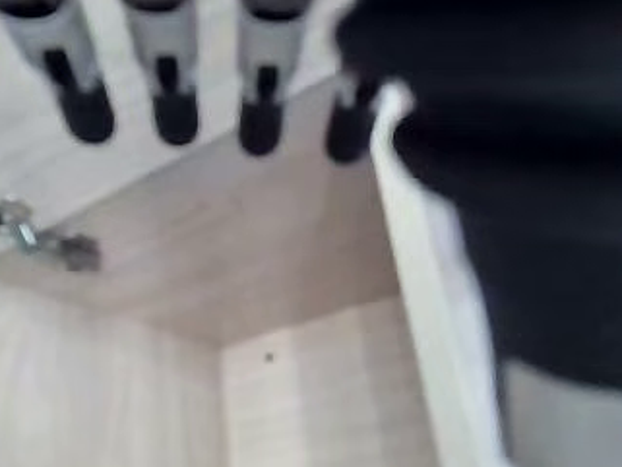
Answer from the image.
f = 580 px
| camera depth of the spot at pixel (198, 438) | 0.636 m |
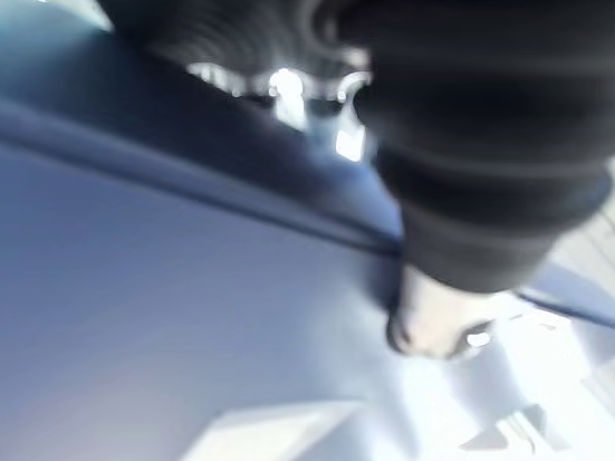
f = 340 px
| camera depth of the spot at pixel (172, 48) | 0.080 m |
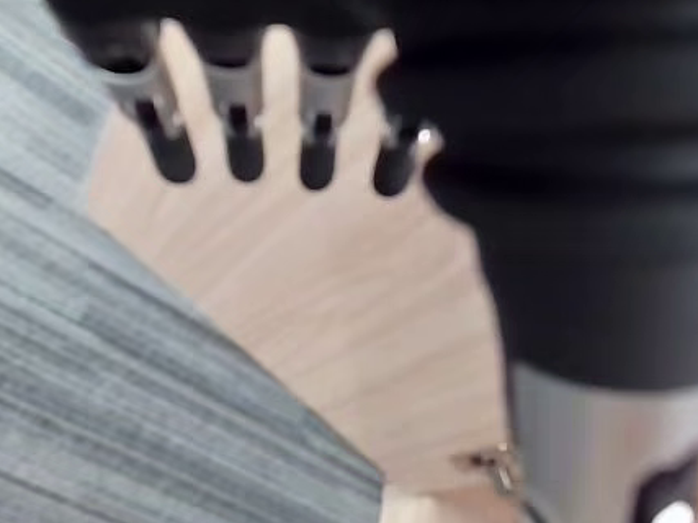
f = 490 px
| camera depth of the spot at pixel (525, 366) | 0.047 m |
